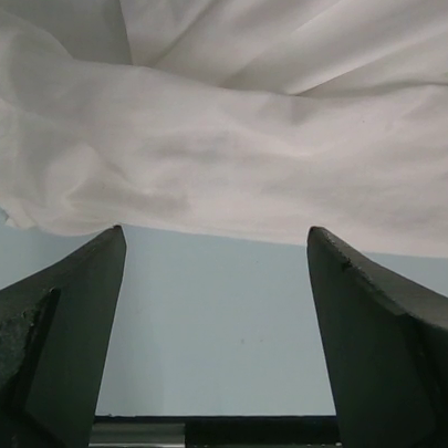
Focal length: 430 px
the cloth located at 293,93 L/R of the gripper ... right
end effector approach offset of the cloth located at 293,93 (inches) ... 4.0
